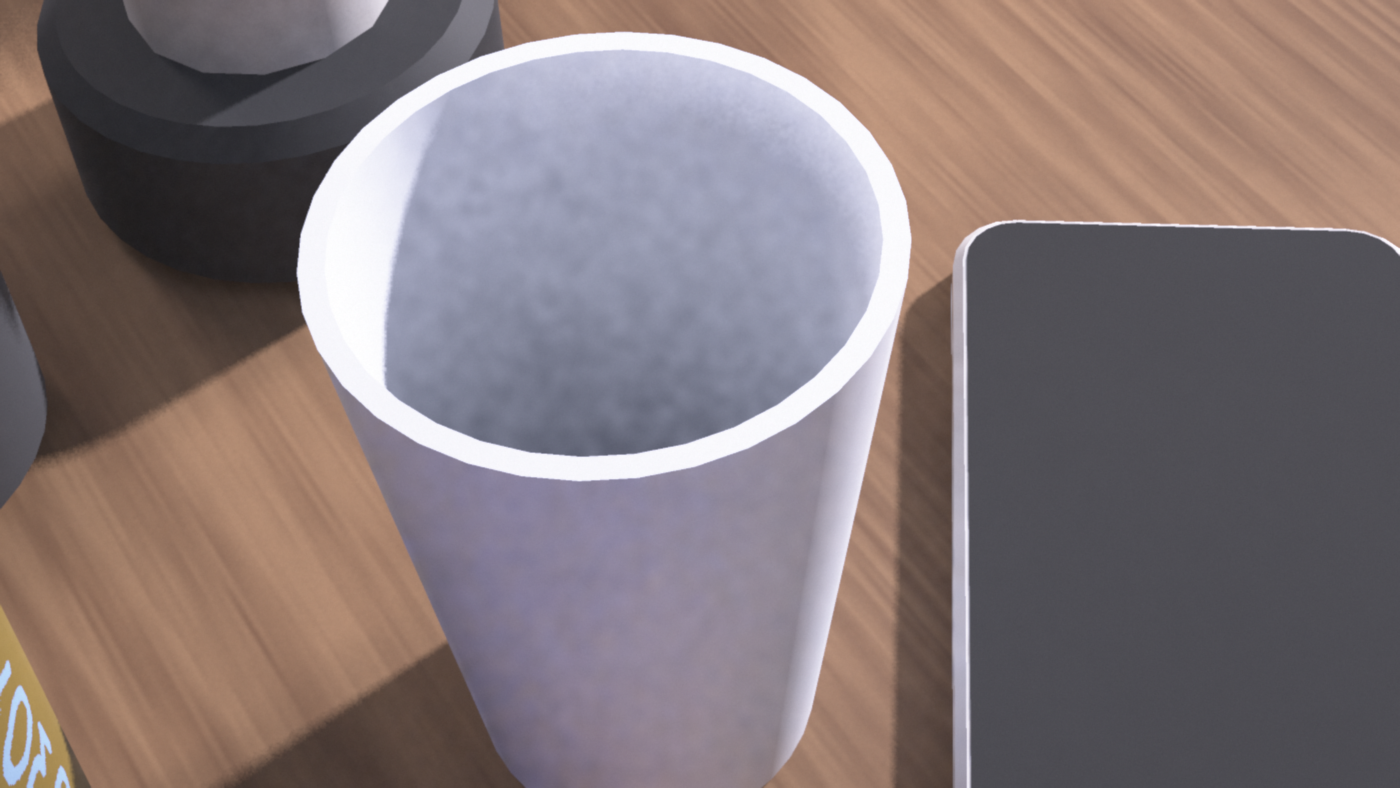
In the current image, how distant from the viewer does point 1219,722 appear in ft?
0.969

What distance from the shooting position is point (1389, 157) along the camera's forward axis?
1.224 ft

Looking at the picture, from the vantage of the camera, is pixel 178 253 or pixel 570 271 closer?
pixel 570 271

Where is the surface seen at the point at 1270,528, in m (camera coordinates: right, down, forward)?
(0.081, 0.019, 0.315)

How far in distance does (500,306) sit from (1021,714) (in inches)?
3.50

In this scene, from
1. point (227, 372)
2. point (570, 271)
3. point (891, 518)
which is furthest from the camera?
point (227, 372)

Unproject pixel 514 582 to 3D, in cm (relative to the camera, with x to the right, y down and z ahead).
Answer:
(-2.0, 2.1, 24.3)

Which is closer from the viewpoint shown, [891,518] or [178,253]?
[891,518]

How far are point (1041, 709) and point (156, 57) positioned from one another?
6.70 inches

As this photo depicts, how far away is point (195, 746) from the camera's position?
0.308 m

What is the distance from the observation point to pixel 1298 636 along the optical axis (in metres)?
0.303

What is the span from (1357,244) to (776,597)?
0.467ft

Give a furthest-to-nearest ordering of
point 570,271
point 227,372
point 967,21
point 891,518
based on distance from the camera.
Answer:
point 967,21
point 227,372
point 891,518
point 570,271

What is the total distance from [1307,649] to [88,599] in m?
0.175

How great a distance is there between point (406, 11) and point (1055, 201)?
0.111m

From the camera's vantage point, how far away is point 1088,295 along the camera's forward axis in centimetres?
34.5

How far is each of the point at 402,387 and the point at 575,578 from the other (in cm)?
4.3

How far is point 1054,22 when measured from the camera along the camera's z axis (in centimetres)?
39.8

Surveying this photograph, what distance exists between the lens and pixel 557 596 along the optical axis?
242 mm

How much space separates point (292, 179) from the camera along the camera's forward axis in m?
0.341

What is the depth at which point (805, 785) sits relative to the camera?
0.987ft

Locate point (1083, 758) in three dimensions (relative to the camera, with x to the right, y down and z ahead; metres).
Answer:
(0.051, 0.048, 0.292)
